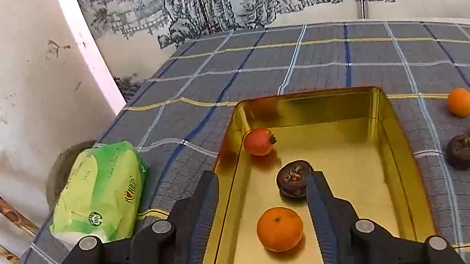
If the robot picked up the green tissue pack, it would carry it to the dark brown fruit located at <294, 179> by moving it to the right in the frame.
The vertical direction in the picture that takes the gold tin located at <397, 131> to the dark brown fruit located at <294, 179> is down.
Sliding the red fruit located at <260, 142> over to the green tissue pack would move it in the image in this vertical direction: down.
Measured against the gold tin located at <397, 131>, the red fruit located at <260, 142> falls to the left in the image.
